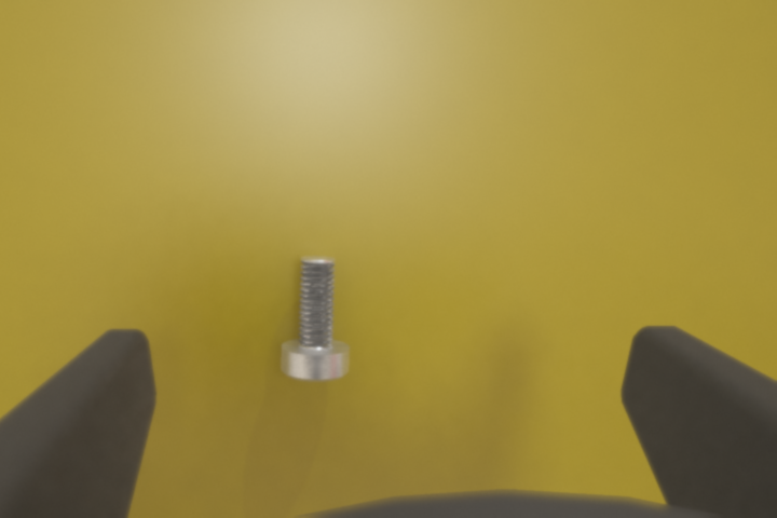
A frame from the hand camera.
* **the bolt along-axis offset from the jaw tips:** 0.032m
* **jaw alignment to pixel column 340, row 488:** 0.007m left / 0.056m down
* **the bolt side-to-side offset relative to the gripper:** 0.013m left
